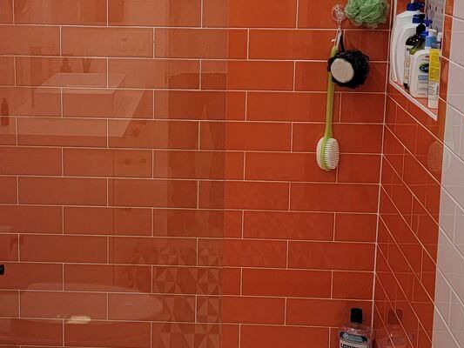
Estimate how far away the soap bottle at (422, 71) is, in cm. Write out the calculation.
Edges: (426, 28), (418, 100)
True size: about 21.2 cm
Size in pixels = sqrt((426 - 418)^2 + (100 - 28)^2) = 72 px
Focal length: about 900 px
Depth = focal length * true size / size in pixels = 900 * 21.2 / 72 = 265.0 cm
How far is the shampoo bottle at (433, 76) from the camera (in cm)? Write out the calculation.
Edges: (435, 36), (432, 109)
True size: about 21.1 cm
Size in pixels = sqrt((435 - 432)^2 + (109 - 36)^2) = 73 px
Depth = focal length * true size / size in pixels = 900 * 21.1 / 73 = 260.1 cm
